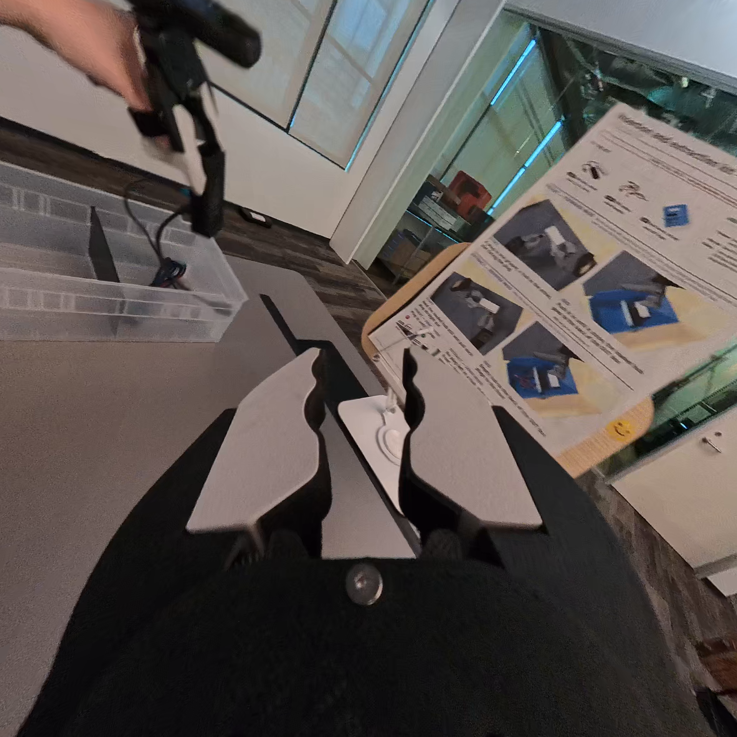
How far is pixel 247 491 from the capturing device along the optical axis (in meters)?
0.069

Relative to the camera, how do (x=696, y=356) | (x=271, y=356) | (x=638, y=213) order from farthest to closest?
(x=271, y=356) > (x=638, y=213) > (x=696, y=356)

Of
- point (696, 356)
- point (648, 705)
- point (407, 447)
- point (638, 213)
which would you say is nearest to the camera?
point (648, 705)

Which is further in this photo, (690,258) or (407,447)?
(690,258)

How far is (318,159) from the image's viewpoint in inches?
113.72

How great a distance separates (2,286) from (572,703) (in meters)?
0.458

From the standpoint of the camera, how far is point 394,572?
0.052 metres

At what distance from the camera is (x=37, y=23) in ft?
0.860

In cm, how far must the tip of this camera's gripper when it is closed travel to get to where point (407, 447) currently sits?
7.1

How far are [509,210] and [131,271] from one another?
0.591 metres

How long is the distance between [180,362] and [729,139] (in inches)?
182.63

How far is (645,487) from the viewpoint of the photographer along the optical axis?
10.055 ft

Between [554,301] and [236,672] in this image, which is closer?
[236,672]

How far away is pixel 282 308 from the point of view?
68.2 centimetres

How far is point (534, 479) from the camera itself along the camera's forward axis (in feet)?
0.234

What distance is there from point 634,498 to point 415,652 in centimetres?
427.9

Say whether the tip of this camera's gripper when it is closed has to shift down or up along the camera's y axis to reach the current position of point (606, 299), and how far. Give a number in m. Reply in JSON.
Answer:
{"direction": "up", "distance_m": 0.074}

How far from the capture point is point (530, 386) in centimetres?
38.5

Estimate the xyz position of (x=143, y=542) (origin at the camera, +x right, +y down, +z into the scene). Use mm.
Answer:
(-43, 34, 60)

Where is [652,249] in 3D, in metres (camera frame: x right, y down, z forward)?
(0.320, -0.134, 0.349)

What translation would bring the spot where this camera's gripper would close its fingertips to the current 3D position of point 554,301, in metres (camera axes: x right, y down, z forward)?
(0.235, -0.077, 0.243)

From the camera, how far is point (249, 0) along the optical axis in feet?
6.491

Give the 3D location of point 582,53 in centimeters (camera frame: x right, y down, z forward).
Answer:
(193.4, -284.4, 278.9)

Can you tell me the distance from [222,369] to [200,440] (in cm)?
42.7

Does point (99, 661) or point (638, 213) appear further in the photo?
point (638, 213)

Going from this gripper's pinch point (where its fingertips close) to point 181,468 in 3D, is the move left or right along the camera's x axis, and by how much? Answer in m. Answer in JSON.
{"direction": "left", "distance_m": 0.044}

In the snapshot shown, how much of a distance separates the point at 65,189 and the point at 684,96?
4020mm
